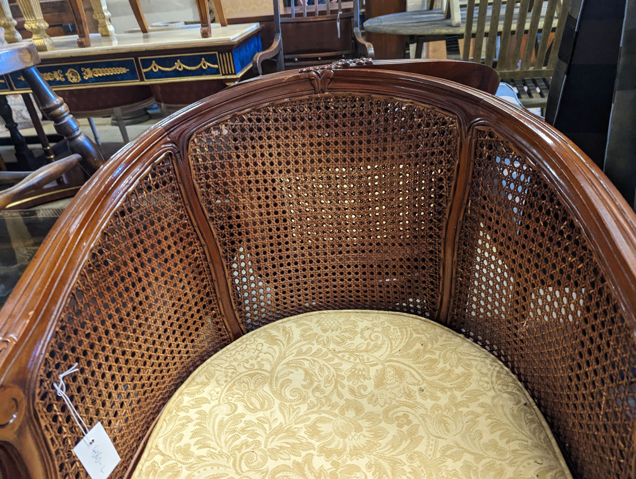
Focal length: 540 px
Is the turned wooden leg at pixel column 62, row 118's width under 3 in?
Answer: yes
Verify: width of the cane panel at pixel column 330, row 203 > 20 in?
Answer: no
How far would I have to move to get from the string tie on tag at pixel column 68, row 402 to the cane panel at pixel column 330, row 203 in a straight line, in inches? Number only.
Answer: 16.0
distance from camera to the carved floral motif at pixel column 327, row 72, in inches? Number only.
Answer: 28.3
